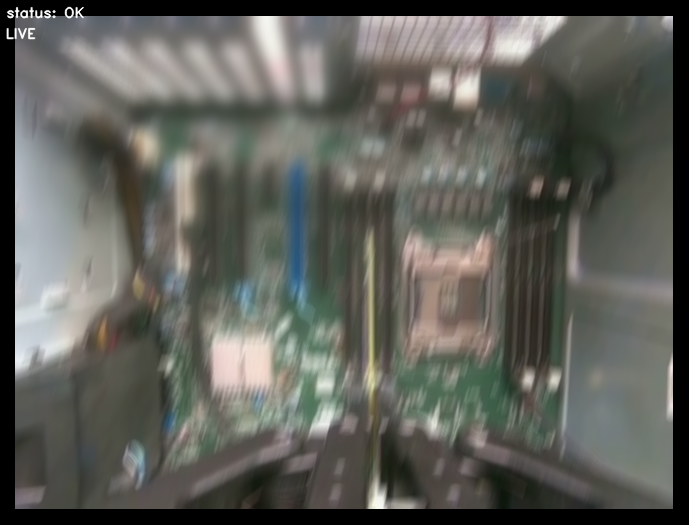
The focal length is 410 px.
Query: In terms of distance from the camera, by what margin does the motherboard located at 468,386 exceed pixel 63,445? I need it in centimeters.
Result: 13.1
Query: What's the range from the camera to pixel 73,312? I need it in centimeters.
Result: 23.4
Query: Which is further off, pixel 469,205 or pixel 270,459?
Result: pixel 469,205
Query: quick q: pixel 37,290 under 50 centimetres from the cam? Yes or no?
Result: Yes.
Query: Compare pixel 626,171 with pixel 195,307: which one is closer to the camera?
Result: pixel 626,171
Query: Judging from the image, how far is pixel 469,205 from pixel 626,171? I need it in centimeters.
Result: 10.1
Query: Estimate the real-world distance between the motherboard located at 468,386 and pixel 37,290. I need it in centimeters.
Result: 29.4
